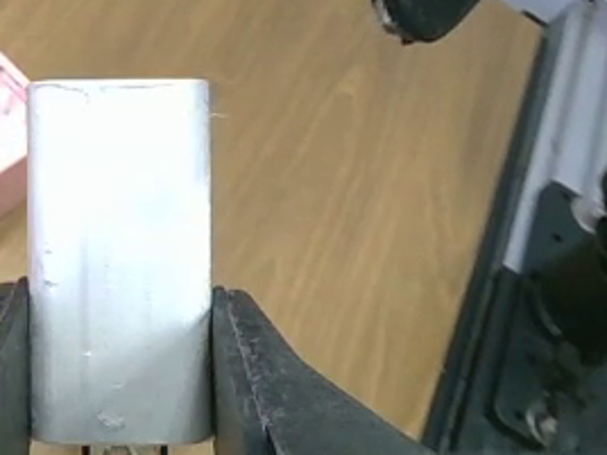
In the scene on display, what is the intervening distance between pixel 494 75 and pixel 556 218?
130 millimetres

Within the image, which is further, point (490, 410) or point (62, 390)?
point (490, 410)

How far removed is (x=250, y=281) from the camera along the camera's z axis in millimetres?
481

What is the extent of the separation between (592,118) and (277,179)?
292 mm

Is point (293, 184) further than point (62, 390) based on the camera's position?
Yes

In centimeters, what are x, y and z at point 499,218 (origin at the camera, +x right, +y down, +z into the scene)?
(12.3, -0.6, 59.5)

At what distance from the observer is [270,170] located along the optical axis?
52.8 centimetres

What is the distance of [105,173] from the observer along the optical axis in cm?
13.1

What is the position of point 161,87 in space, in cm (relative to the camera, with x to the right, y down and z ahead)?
(-2.1, -2.1, 13.2)

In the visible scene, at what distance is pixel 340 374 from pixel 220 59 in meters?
0.210

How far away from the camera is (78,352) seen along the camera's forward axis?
0.355 ft

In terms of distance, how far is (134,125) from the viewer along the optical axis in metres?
0.131

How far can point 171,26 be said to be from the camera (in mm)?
549

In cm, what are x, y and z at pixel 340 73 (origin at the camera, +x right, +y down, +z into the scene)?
(2.3, -10.3, 60.1)

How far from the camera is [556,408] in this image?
52.4 centimetres

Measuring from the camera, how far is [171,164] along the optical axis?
0.133 meters

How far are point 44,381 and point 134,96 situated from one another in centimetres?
5.0

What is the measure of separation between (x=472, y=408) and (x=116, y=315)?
394mm

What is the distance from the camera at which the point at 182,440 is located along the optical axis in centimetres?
8.3

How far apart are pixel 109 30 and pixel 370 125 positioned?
180 millimetres
